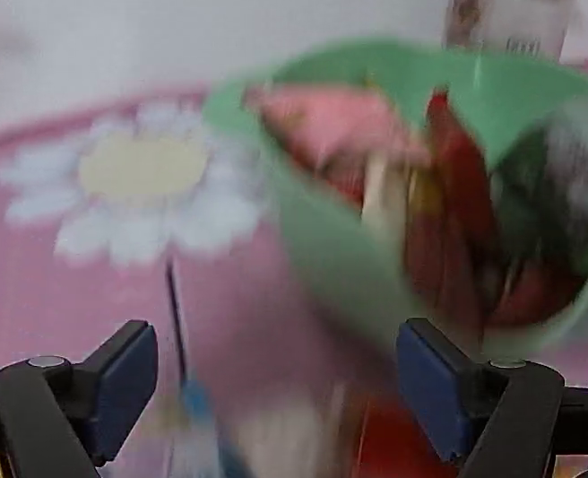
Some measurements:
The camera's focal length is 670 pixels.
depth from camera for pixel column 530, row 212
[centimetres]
about 26.7 centimetres
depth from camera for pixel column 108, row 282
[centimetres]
about 32.5 centimetres
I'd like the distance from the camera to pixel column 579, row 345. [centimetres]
about 31.1 centimetres
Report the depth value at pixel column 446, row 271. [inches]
about 8.3 inches
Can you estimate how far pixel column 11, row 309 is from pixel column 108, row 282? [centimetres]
about 5.1 centimetres
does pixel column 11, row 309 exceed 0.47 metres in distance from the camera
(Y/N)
N
